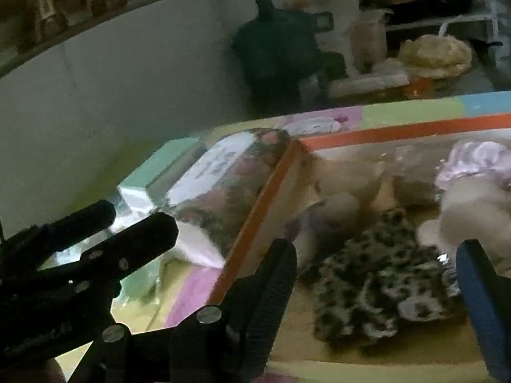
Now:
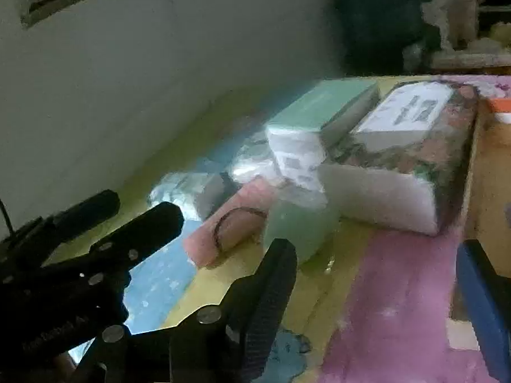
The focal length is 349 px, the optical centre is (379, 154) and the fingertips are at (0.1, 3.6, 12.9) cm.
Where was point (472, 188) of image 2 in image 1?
[246, 230]
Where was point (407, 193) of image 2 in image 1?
[193, 238]
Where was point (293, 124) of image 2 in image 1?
[133, 184]
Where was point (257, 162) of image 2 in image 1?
[124, 216]
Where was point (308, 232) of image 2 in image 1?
[145, 274]
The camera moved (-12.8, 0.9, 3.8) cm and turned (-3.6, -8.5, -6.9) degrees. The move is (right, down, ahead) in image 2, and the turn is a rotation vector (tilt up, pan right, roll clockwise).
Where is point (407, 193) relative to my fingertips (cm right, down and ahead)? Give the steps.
Same point in image 1: (193, 238)
Lens distortion: too large to triangulate
Depth by eye ~ 21.8 cm
Right of the camera = (x - centre x) * depth / focal length = (407 - 379) * 21.8 / 349 = 1.7 cm
Down from the camera = (y - centre y) * depth / focal length = (193 - 154) * 21.8 / 349 = 2.4 cm
From the fingertips = (right, down, depth) - fingertips = (1.7, 2.4, 21.8) - (0.1, 3.6, 12.9) = (1.6, -1.2, 8.9) cm
Between the fingers? no
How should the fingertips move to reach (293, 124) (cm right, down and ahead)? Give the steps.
Same point in image 1: (133, 184)
Lens distortion: too large to triangulate
Depth by eye ~ 27.0 cm
Right of the camera = (x - centre x) * depth / focal length = (293 - 379) * 27.0 / 349 = -6.7 cm
Down from the camera = (y - centre y) * depth / focal length = (124 - 154) * 27.0 / 349 = -2.3 cm
From the fingertips = (right, down, depth) - fingertips = (-6.7, -2.3, 27.0) - (0.1, 3.6, 12.9) = (-6.8, -5.9, 14.1) cm
Between the fingers? no
